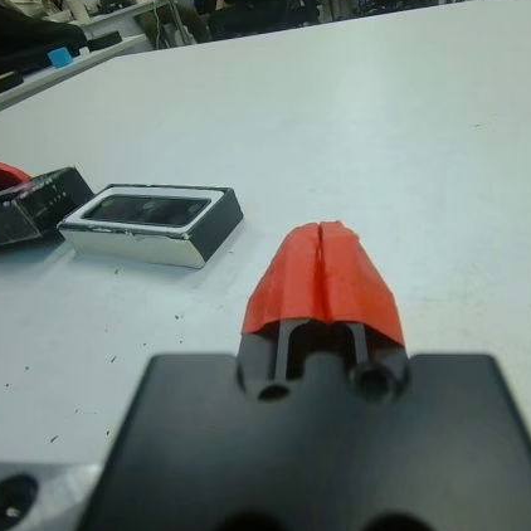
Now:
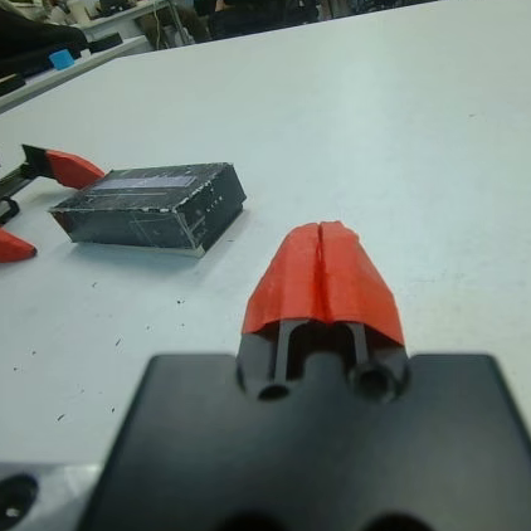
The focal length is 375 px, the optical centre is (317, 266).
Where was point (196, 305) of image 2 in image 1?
[195, 320]
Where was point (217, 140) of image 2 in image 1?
[217, 145]
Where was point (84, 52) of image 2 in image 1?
[83, 50]
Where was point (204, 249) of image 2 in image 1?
[203, 259]
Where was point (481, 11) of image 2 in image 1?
[484, 16]
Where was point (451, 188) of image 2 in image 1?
[456, 201]
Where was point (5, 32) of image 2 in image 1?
[3, 29]
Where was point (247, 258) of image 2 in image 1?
[247, 271]
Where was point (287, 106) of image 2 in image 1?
[288, 111]
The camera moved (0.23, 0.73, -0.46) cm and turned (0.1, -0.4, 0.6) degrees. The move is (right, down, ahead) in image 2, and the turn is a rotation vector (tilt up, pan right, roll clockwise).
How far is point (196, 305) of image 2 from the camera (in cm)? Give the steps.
Same point in image 1: (195, 320)
Lens distortion: small
Corrected for the turn = (195, 320) rotated by (-0.1, 0.4, -0.6) degrees = (198, 322)
Shift in y = 322 - 305 = 17 px
Pixels from centre = 322 - 266 = 56 px
Depth = (focal length * move down - pixels from centre * move ahead) / shift = (375 * 0.73 - 56 * (-0.46)) / 17 = (273.75 - (-25.76)) / 17 = 299.51 / 17 = 17.6 cm
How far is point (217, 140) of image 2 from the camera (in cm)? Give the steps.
Same point in image 1: (217, 145)
Lens distortion: small
Corrected for the turn = (217, 145) rotated by (-0.1, 0.4, -0.6) degrees = (219, 147)
Shift in y = 147 - 140 = 7 px, too small to triangulate
Depth by eye ≈ 32.5 cm
